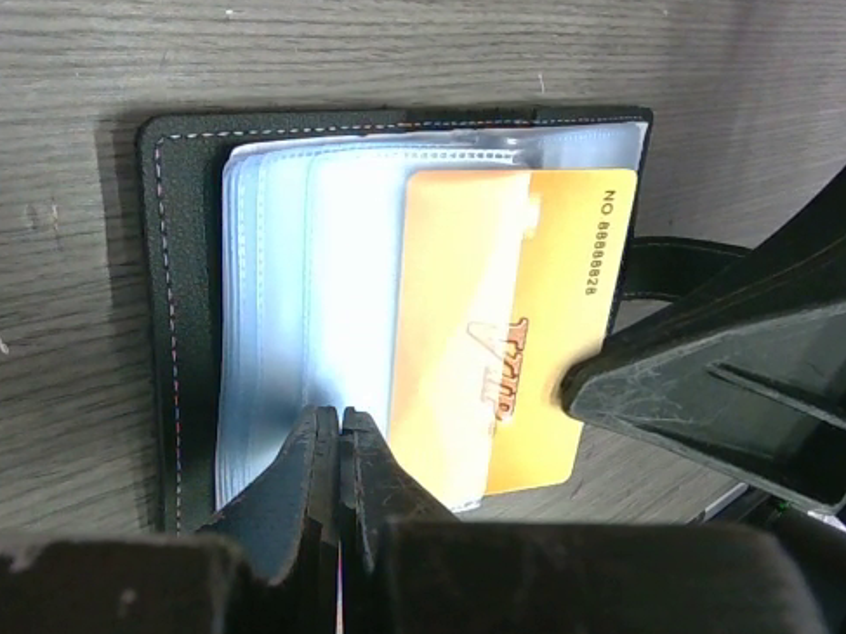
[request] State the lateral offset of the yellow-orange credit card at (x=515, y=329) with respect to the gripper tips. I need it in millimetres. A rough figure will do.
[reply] right: 42
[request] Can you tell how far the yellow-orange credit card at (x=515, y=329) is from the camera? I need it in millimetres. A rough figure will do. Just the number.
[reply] 159
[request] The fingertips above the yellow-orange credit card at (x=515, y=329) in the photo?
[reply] no
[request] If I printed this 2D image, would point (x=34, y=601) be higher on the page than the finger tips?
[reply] no
